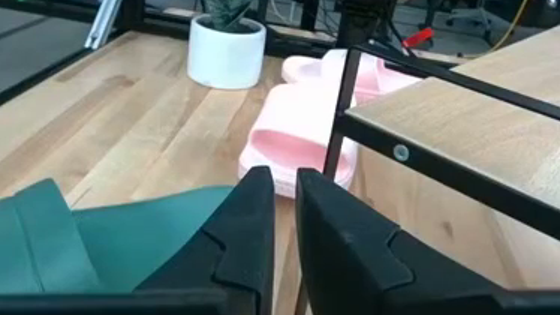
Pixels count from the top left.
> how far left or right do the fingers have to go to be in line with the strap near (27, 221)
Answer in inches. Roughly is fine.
left: 5 inches
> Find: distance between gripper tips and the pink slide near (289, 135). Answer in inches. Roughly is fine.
13 inches
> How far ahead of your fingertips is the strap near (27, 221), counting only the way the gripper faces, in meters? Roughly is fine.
0.13 meters
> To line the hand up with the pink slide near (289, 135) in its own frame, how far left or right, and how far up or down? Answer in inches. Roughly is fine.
right: 1 inch, then down: 5 inches
